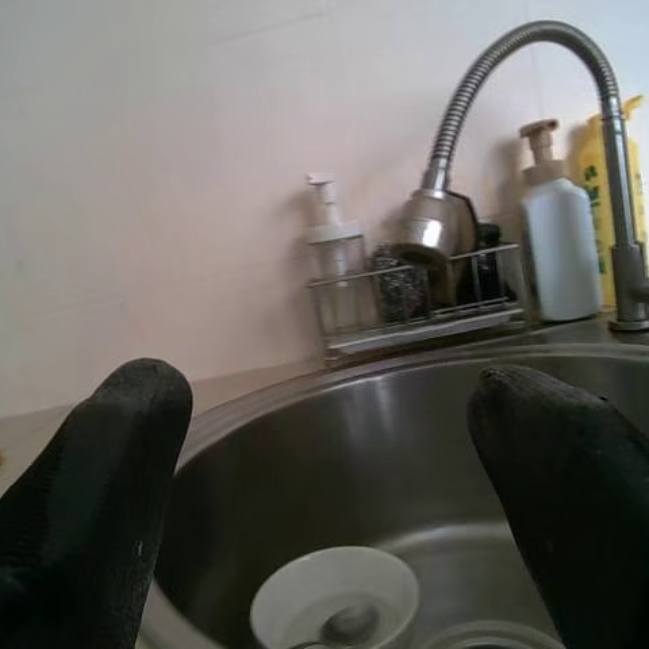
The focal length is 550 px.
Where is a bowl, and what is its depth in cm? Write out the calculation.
Position in the image: (327, 580)
Edges: (254, 597), (418, 597)
Size in pixels = 418 - 254 = 164 px
Physical size ≈ 11.6 cm
Depth = focal length × physical size / size in pixels = 550 × 11.6 / 164 = 38.9 cm
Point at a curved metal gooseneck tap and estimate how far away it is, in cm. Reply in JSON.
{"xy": [637, 291], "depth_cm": 45.1}
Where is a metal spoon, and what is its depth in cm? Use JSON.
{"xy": [352, 625], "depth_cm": 39.0}
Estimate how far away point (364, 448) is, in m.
0.489
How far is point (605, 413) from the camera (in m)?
0.073
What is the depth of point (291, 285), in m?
0.585
